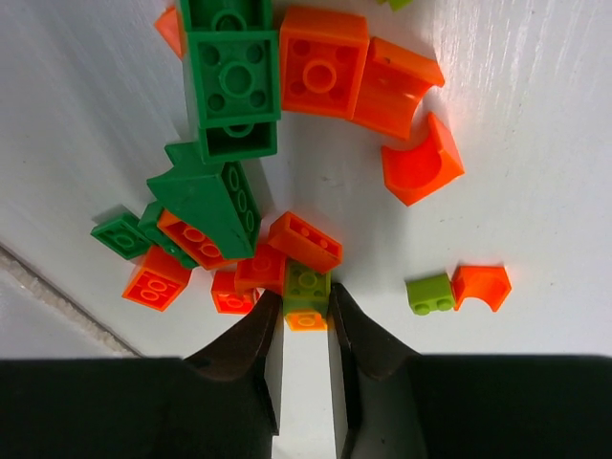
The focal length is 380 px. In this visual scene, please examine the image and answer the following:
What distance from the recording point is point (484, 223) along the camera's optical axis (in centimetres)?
11.7

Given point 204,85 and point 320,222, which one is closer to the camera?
point 204,85

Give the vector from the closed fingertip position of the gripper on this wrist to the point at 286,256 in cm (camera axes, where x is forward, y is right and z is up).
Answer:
(-1.9, -0.6, 1.4)

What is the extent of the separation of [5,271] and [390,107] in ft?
0.492

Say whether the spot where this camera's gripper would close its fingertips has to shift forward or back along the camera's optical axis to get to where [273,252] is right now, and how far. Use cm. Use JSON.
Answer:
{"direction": "back", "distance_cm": 2.1}

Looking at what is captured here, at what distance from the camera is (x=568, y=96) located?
0.279ft

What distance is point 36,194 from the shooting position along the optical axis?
0.116 metres

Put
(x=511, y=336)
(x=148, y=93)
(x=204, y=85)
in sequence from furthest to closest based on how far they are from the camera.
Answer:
1. (x=511, y=336)
2. (x=148, y=93)
3. (x=204, y=85)

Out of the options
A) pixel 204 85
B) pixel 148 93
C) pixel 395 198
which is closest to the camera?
pixel 204 85

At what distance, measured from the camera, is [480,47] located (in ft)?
0.257

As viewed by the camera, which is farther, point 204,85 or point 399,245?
point 399,245

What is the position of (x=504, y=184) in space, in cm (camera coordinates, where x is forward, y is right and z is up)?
(10.5, 5.4, 1.4)

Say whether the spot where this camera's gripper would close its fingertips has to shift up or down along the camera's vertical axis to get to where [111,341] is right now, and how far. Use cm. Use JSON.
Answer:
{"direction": "down", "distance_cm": 3.2}

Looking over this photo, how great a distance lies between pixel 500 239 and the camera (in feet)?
0.400

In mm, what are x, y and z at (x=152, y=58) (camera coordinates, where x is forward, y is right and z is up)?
(83, -36, 39)

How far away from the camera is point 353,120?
0.271 feet

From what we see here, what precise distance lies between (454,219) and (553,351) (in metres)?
0.112

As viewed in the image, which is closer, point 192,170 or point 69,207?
point 192,170

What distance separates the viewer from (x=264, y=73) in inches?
2.77

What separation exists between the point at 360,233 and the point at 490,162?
4.4 centimetres

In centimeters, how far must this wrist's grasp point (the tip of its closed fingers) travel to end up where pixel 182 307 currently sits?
5.7

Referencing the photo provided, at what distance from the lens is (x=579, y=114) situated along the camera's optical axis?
88 mm

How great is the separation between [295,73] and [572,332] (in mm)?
166

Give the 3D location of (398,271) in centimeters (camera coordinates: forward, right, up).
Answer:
(13.7, 3.1, -1.3)

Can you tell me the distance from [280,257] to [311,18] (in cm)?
7.7

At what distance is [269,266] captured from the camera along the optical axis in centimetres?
12.7

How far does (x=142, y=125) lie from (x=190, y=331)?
0.372 feet
